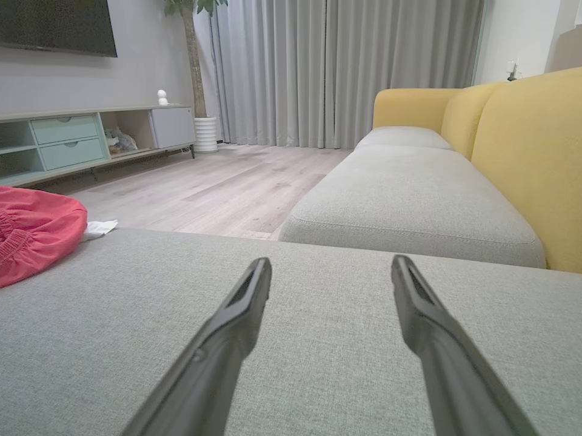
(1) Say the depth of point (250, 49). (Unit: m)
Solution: roughly 3.71 m
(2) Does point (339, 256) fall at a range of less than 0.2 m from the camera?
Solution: no
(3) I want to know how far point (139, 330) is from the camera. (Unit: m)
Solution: roughly 0.28 m
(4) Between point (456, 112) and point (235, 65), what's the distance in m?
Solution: roughly 2.84 m
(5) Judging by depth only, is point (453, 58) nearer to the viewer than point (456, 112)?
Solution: no
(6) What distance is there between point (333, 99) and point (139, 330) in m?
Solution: roughly 3.66 m
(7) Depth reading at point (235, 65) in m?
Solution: roughly 3.82 m
